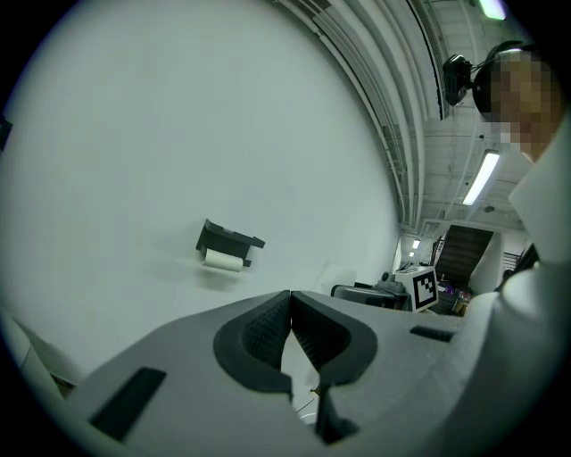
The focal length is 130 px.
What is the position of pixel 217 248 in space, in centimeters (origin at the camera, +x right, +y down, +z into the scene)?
(-21.7, 6.7, 39.3)

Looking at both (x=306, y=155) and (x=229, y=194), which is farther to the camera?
(x=306, y=155)

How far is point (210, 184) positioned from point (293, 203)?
32.8cm

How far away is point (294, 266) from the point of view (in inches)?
24.62

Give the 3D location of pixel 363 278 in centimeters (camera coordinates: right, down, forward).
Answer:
(92.8, 62.3, 143.8)

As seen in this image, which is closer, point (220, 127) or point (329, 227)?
point (220, 127)

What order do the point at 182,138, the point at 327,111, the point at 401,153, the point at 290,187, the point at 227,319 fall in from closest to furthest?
the point at 227,319, the point at 182,138, the point at 290,187, the point at 327,111, the point at 401,153

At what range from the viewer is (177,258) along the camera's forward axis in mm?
319

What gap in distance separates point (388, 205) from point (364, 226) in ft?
3.690

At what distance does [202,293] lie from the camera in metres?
0.375

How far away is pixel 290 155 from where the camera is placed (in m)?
0.517

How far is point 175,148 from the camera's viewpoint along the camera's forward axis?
0.889ft

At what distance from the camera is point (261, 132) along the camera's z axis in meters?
0.421

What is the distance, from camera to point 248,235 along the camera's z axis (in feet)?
1.496

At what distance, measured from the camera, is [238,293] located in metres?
0.459

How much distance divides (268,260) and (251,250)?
89 mm

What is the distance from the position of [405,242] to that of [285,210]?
584.9 centimetres
